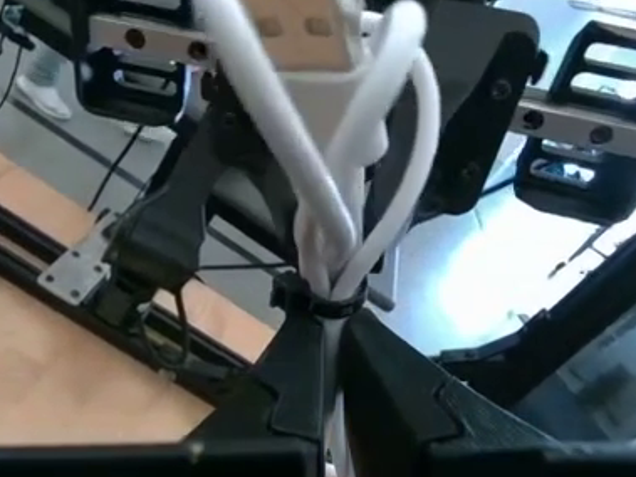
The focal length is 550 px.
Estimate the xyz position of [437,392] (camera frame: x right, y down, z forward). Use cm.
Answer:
(1.5, 2.0, 7.2)

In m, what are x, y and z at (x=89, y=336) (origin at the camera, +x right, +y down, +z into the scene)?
(-0.243, 0.104, 0.559)

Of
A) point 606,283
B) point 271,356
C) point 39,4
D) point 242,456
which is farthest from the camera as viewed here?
point 39,4

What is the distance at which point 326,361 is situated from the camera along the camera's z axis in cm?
8.4

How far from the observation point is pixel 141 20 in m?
0.165

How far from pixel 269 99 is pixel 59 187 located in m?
2.203

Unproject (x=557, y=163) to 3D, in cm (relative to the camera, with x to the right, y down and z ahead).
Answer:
(7.8, -2.4, 18.3)

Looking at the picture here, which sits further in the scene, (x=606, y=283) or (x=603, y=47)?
(x=606, y=283)

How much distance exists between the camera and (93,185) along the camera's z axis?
2173mm

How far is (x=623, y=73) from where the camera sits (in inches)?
6.37

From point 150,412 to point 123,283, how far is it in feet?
0.438

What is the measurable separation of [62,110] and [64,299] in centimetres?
224.6

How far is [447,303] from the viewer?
3.082m

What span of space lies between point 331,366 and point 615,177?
0.132 metres

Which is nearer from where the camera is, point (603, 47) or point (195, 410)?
point (603, 47)

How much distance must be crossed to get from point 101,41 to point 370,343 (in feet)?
0.441

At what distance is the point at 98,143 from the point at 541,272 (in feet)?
8.942

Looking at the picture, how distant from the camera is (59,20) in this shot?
2.702 feet

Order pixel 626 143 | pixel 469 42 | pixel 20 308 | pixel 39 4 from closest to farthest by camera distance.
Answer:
pixel 469 42 → pixel 626 143 → pixel 20 308 → pixel 39 4

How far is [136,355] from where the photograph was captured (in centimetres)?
57.1

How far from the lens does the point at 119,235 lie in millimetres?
524

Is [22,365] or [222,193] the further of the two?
[222,193]

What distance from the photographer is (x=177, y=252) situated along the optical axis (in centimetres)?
52.8
